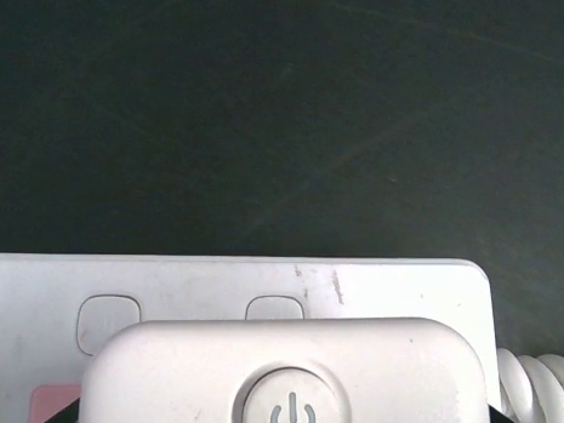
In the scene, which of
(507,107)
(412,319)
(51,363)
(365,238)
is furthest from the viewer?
(507,107)

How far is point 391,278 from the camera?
4.95 inches

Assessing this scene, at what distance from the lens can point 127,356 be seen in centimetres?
6.5

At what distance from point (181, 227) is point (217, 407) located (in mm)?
97

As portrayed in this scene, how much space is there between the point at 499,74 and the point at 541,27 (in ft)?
0.104

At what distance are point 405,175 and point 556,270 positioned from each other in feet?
0.210

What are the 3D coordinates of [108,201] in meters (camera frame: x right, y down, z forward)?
(-0.056, -0.003, 0.155)

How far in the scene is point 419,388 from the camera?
6.6cm

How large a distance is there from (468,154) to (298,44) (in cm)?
7.5

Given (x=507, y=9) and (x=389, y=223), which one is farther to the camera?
(x=507, y=9)

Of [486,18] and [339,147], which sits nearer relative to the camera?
[339,147]

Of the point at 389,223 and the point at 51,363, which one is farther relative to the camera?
the point at 389,223

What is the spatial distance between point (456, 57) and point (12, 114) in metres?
0.162

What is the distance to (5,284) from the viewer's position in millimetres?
115

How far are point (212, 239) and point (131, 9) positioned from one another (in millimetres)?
90

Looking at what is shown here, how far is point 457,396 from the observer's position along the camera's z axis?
0.067 metres

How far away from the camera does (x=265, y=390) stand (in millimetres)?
64

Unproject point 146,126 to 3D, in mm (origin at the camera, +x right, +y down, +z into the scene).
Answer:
(-46, -29, 164)

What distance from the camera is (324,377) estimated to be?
66mm

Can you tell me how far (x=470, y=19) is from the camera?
0.194 metres

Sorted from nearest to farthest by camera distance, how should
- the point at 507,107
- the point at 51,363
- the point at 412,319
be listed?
the point at 412,319, the point at 51,363, the point at 507,107

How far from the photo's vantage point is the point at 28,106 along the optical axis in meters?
0.161

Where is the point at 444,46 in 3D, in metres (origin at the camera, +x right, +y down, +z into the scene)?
(0.063, -0.064, 0.189)
